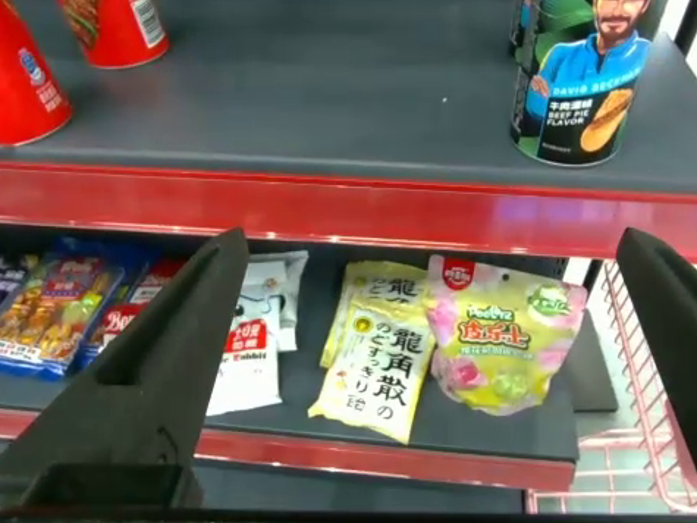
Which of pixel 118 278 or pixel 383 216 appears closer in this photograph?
pixel 383 216

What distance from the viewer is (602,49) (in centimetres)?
21.6

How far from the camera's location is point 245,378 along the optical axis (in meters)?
0.645

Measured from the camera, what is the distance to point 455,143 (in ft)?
0.944

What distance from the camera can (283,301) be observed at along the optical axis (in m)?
0.715

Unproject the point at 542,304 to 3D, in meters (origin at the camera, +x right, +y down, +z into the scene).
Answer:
(0.203, 0.046, 0.490)

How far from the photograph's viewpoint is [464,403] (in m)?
0.608

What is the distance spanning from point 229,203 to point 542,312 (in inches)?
13.65

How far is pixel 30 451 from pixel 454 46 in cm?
40.0

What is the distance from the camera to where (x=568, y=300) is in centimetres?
48.0

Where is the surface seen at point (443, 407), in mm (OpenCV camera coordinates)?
(122, 189, 609)

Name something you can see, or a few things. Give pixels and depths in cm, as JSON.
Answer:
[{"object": "green can", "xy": [578, 85], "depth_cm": 23.1}]

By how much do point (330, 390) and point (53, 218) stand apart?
38.9 centimetres

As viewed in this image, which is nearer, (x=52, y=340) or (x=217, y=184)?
(x=217, y=184)

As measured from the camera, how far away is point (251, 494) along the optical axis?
954 mm

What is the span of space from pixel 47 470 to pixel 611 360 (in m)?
1.337

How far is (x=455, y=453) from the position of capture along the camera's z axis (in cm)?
57.7

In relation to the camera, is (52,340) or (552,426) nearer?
(552,426)
